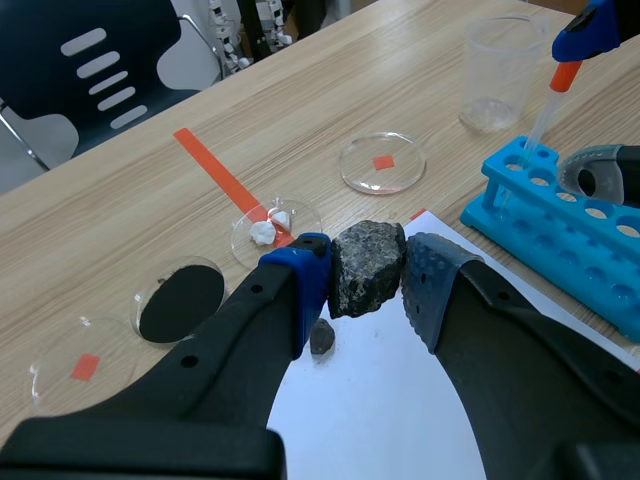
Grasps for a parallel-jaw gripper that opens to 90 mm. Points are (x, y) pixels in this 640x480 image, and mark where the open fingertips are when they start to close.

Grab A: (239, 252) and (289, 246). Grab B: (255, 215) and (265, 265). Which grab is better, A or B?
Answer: B

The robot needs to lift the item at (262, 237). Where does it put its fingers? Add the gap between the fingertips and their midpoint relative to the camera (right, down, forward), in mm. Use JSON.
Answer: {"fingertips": [[239, 231], [289, 248]], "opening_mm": 58, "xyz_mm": [-58, -7, 377]}

